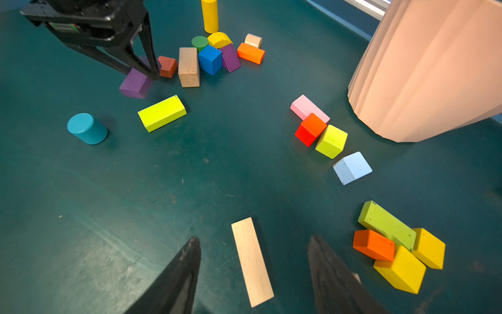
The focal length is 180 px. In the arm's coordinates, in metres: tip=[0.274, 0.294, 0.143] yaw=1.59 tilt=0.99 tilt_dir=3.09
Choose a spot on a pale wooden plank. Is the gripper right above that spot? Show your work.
Pale wooden plank: at (251, 261)
Where the gripper would land: (241, 252)
Gap right in the image ≈ 0.012 m
Gap up in the image ≈ -0.007 m
Image right, in the arm's axes = (cos(yaw), sin(yaw)) = (cos(1.59), sin(1.59)) = (-0.019, 1.000)
Image up, in the arm's axes = (-sin(yaw), cos(yaw)) = (-1.000, -0.019)
Move = gap right × image right + gap up × image up = 0.012 × (-0.019, 1.000) + (-0.007) × (-1.000, -0.019) = (0.007, 0.012) m
New position = tip + move = (0.274, 0.294) + (0.007, 0.012) = (0.281, 0.306) m
Length of the move = √(0.007² + 0.012²) = 0.014 m
Lined up (within 0.02 m)? 0.014 < 0.02, so yes
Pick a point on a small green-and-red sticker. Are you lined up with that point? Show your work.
Small green-and-red sticker: at (63, 26)
Where the gripper would land: (241, 252)
Gap right in the image ≈ -0.182 m
Gap up in the image ≈ 0.172 m
Image right, in the arm's axes = (cos(yaw), sin(yaw)) = (cos(1.59), sin(1.59)) = (-0.019, 1.000)
Image up, in the arm's axes = (-sin(yaw), cos(yaw)) = (-1.000, -0.019)
Move = gap right × image right + gap up × image up = -0.182 × (-0.019, 1.000) + 0.172 × (-1.000, -0.019) = (-0.169, -0.185) m
New position = tip + move = (0.274, 0.294) + (-0.169, -0.185) = (0.105, 0.109) m
Length of the move = √((-0.169)² + (-0.185)²) = 0.251 m
Lined up (within 0.02 m)? 0.251 ≥ 0.02, so no
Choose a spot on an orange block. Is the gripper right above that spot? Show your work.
Orange block: at (250, 52)
Where the gripper would land: (241, 252)
Gap right in the image ≈ 0.006 m
Gap up in the image ≈ 0.319 m
Image right, in the arm's axes = (cos(yaw), sin(yaw)) = (cos(1.59), sin(1.59)) = (-0.019, 1.000)
Image up, in the arm's axes = (-sin(yaw), cos(yaw)) = (-1.000, -0.019)
Move = gap right × image right + gap up × image up = 0.006 × (-0.019, 1.000) + 0.319 × (-1.000, -0.019) = (-0.319, 0.000) m
New position = tip + move = (0.274, 0.294) + (-0.319, 0.000) = (-0.045, 0.294) m
Length of the move = √((-0.319)² + 0.000²) = 0.319 m
Lined up (within 0.02 m)? 0.319 ≥ 0.02, so no
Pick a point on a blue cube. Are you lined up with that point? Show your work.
Blue cube: at (211, 59)
Where the gripper would land: (241, 252)
Gap right in the image ≈ -0.063 m
Gap up in the image ≈ 0.270 m
Image right, in the arm's axes = (cos(yaw), sin(yaw)) = (cos(1.59), sin(1.59)) = (-0.019, 1.000)
Image up, in the arm's axes = (-sin(yaw), cos(yaw)) = (-1.000, -0.019)
Move = gap right × image right + gap up × image up = -0.063 × (-0.019, 1.000) + 0.270 × (-1.000, -0.019) = (-0.269, -0.068) m
New position = tip + move = (0.274, 0.294) + (-0.269, -0.068) = (0.005, 0.226) m
Length of the move = √((-0.269)² + (-0.068)²) = 0.277 m
Lined up (within 0.02 m)? 0.277 ≥ 0.02, so no
